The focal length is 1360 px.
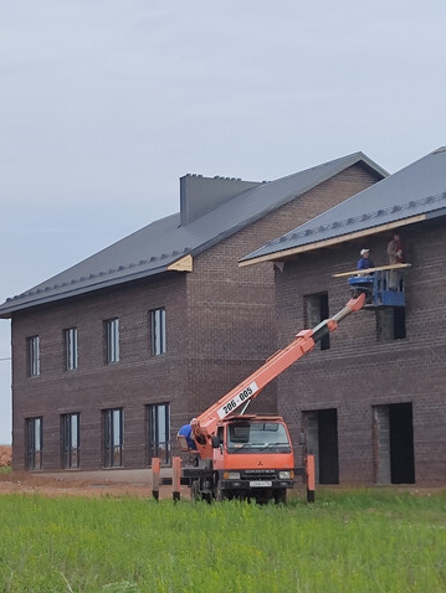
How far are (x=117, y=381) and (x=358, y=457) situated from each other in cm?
1199

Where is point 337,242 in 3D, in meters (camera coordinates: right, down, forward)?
(2.74, -1.30, 32.65)

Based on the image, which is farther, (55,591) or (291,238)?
(291,238)

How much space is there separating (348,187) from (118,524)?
991 inches

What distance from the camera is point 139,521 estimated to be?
66.1 ft

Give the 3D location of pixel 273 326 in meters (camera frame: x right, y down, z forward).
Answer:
(1.53, 0.92, 40.96)

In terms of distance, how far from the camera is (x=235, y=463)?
27537mm

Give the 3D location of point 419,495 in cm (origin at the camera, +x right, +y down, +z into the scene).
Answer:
(416, 423, 2870)

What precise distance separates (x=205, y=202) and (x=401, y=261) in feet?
53.1

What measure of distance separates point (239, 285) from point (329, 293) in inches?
260

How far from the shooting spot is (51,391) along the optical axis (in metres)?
46.3

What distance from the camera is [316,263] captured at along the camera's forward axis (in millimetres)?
34537

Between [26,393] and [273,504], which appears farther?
[26,393]

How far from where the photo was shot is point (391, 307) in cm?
3122

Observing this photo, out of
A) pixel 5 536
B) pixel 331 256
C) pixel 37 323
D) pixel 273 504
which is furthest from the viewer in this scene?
pixel 37 323

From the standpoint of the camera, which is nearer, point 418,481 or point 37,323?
point 418,481

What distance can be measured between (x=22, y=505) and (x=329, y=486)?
37.5ft

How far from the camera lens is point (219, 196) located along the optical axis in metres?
46.9

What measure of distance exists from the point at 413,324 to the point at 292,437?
17.5 feet

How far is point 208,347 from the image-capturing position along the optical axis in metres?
39.3

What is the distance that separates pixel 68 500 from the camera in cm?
2615

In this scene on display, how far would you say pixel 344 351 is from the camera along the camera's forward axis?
109ft

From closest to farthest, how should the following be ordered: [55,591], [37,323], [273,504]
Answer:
1. [55,591]
2. [273,504]
3. [37,323]
